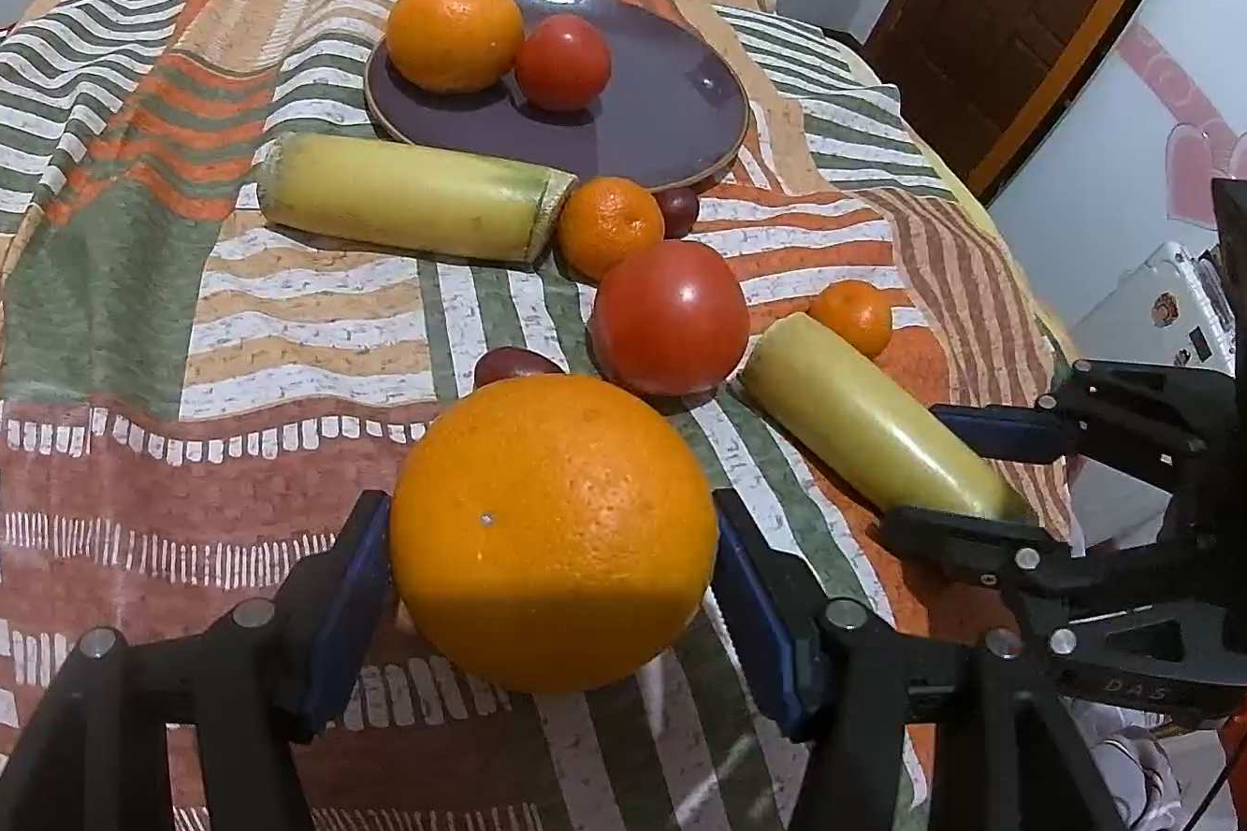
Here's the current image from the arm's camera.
Q: Which way does the tangerine have to go in the picture to reach the large tomato at [669, 318]? Up or down?
a: up b: down
A: b: down
Q: In the camera view, which way is the large tomato at [669, 318] from the tangerine: left or right?
a: left b: right
A: b: right
Q: Is the large tomato at [669, 318] wider than 9.4 centimetres in width?
a: Yes b: No
A: b: No
Q: With respect to the small tomato at [561, 60], where is the large tomato at [669, 318] in depth from the camera: closer or farther?
a: closer b: farther
A: a: closer
Q: Horizontally, relative to the purple plate at [643, 124], is the tangerine left or right in the picture?
a: right b: left
A: b: left
Q: Direction in the image for moving the small tomato at [561, 60] to the large tomato at [669, 318]? Choose up or down.
a: down b: up
A: a: down
Q: In comparison to the large tomato at [669, 318], how is the purple plate at [643, 124] placed relative to the camera: closer or farther?
a: closer b: farther
A: b: farther
